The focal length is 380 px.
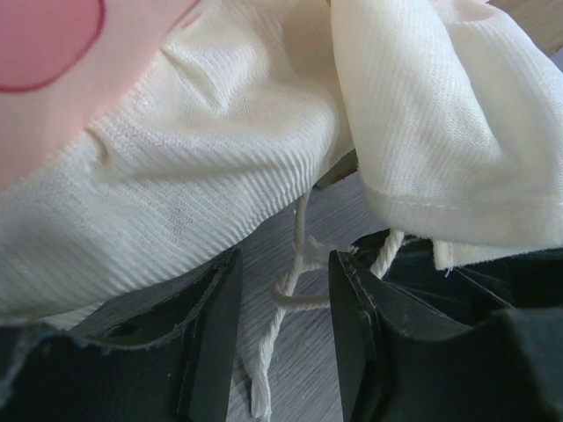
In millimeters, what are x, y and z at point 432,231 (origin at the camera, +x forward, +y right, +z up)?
(94, 38, -5)

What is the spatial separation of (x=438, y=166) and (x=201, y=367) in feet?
0.229

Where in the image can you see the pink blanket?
[5, 61]

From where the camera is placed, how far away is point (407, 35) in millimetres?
87

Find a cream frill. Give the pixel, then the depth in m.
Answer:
(471,132), 0.086 m

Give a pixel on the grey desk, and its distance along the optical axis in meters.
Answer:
(309, 378), 0.215 meters

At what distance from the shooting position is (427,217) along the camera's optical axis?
3.71 inches

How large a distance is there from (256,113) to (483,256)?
0.073 m

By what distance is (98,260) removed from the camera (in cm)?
6.2

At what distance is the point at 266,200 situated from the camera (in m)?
0.082

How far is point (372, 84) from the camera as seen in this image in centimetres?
9.1

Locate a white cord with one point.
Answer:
(267, 347)

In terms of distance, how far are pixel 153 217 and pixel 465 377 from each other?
0.052 metres

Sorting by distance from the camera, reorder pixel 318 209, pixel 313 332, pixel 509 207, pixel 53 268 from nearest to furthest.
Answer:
pixel 53 268 → pixel 509 207 → pixel 313 332 → pixel 318 209

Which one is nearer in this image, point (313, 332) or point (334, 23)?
point (334, 23)

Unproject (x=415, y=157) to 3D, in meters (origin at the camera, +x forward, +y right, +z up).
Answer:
(0.092, 0.033, 0.013)

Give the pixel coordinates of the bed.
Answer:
[555, 18]

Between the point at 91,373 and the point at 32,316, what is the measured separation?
34 millimetres

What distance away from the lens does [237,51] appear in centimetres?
7.7

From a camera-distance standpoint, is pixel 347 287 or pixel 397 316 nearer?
pixel 397 316

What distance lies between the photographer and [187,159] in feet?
0.218
